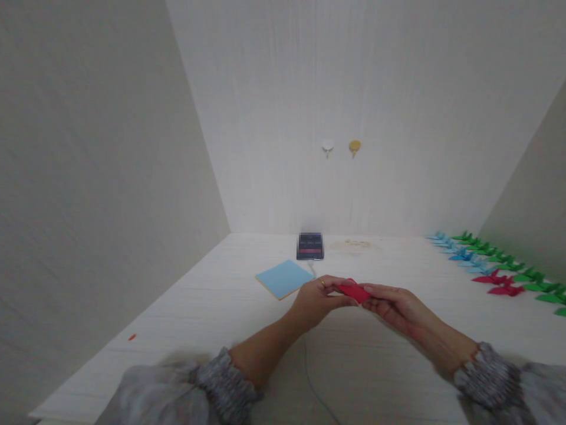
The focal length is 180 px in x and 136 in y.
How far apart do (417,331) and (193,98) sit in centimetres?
76.3

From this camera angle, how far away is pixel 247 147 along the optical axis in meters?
0.523

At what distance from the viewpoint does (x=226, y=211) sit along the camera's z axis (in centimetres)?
65.3

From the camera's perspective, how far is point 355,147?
1.530ft

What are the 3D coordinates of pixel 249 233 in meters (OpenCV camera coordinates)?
(-0.112, 0.100, 0.678)

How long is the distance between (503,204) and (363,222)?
408mm

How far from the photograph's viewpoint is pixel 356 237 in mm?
603

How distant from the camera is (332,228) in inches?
24.45

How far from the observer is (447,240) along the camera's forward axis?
0.509 m

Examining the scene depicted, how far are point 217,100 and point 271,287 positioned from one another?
1.984ft

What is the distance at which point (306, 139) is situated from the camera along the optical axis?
479 mm

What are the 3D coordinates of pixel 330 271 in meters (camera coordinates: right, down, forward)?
(0.121, 0.193, 0.447)

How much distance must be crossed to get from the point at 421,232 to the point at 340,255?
0.317 meters

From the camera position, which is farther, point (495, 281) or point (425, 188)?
point (425, 188)

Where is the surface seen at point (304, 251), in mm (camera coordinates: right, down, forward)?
(64, 150, 532)

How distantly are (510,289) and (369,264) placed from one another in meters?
0.281

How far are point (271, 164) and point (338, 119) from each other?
22.9 centimetres

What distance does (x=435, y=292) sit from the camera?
34.8 centimetres

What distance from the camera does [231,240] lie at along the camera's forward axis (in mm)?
647
